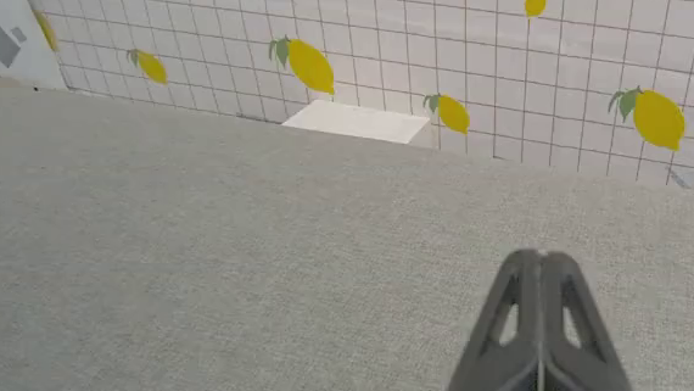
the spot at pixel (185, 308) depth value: 0.340 m.
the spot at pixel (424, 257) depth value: 0.351 m.
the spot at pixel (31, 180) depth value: 0.479 m.
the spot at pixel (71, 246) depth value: 0.403 m.
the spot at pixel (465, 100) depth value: 0.970 m.
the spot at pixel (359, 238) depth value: 0.374 m.
